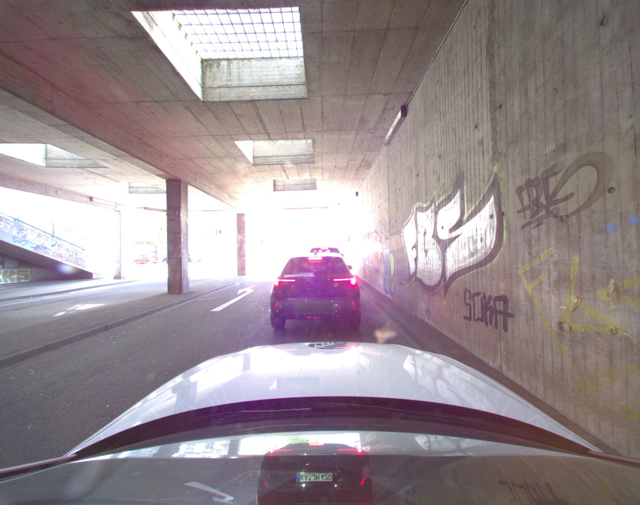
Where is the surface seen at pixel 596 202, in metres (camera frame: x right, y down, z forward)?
(2.04, -0.36, 1.80)

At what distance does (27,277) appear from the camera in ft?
44.7

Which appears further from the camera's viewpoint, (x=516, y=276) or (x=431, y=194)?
(x=431, y=194)

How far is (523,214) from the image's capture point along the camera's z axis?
2.46m

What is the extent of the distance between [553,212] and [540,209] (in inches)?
4.9

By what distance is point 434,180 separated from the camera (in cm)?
435

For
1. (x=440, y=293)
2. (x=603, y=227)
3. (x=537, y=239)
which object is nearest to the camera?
(x=603, y=227)

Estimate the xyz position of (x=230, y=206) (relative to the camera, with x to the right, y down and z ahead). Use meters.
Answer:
(-5.18, -2.44, 13.19)

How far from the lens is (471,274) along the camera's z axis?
10.9ft

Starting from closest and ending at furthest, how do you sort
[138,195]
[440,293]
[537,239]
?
[537,239], [440,293], [138,195]

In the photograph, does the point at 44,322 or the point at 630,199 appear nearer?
the point at 630,199

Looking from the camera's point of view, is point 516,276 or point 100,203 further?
point 100,203

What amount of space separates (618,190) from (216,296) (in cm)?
923

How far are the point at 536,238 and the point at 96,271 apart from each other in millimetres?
21814

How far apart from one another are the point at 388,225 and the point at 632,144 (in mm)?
5874

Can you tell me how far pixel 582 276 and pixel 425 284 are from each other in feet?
9.85

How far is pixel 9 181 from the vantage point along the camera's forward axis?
1013 cm

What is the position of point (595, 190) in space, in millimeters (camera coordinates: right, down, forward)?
(2052, -453, 1815)

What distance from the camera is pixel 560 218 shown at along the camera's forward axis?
2.08m

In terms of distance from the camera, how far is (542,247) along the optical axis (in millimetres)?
2246

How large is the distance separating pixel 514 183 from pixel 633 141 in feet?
3.20

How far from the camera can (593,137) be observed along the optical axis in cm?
182

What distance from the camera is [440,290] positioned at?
4.23 metres
